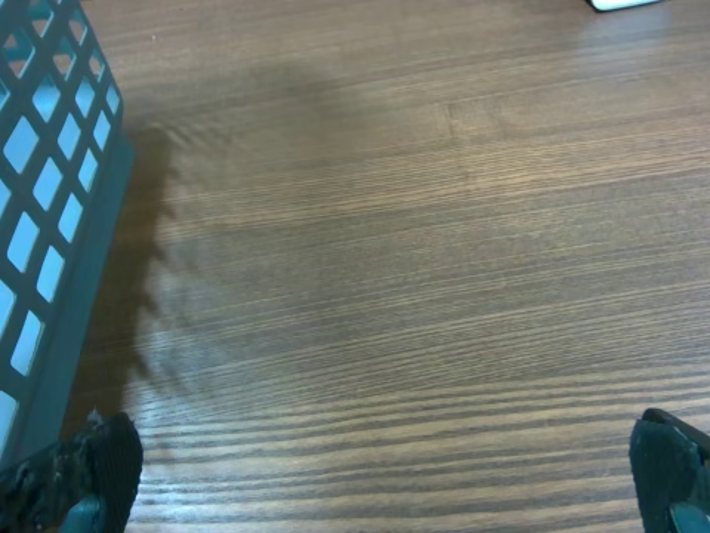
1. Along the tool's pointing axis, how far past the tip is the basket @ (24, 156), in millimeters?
140 millimetres along the approach axis.
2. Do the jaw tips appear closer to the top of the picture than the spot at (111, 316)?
No.
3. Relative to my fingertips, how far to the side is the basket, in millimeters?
Best guess: 162 millimetres to the left.
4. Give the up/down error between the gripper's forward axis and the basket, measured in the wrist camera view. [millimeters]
Nudge it 24 millimetres up.
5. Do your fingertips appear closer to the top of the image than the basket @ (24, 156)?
No.
